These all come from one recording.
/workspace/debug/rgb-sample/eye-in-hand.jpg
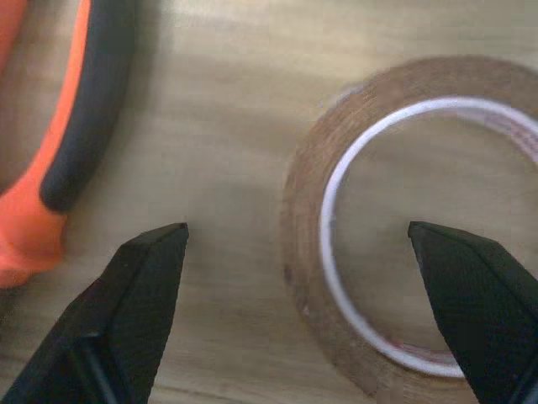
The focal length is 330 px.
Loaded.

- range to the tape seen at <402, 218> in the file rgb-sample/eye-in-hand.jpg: 0.10 meters
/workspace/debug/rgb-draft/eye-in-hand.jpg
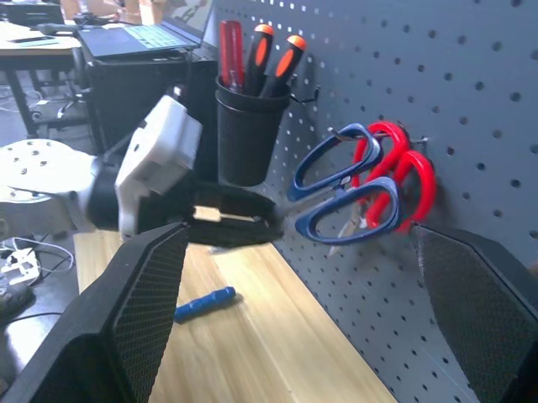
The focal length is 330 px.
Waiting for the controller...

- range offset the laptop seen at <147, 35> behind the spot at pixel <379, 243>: 0.49 meters
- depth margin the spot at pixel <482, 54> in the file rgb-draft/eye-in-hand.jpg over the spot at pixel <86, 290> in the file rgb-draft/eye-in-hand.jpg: 0.14 meters
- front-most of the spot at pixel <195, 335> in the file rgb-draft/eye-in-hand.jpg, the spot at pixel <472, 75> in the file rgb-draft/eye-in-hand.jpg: The spot at pixel <472, 75> in the file rgb-draft/eye-in-hand.jpg
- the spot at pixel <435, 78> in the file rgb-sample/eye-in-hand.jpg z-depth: 0.10 meters
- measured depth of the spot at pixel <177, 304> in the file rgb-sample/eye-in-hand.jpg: 0.10 meters
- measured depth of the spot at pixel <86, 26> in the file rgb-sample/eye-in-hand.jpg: 0.09 meters
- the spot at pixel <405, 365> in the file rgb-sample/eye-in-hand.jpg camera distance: 0.10 meters
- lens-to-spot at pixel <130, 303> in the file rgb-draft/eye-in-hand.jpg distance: 0.07 meters
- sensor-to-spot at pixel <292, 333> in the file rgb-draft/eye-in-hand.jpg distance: 0.40 meters
